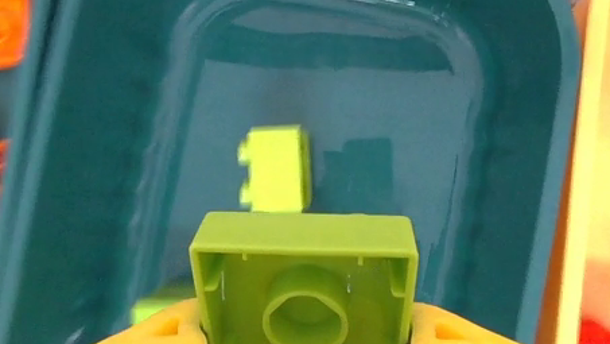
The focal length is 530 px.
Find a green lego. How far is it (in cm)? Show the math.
Position in the image: (305, 294)
Edges: (209, 337), (407, 337)
Size in the image = 407 - 209 = 198 px
Real size ≈ 2.9 cm
Depth = focal length * real size / size in the image = 530 * 2.9 / 198 = 7.8 cm
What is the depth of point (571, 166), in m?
0.156
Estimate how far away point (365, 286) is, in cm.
7.8
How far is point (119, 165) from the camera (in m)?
0.215
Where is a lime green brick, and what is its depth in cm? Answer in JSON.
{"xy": [275, 153], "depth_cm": 19.5}
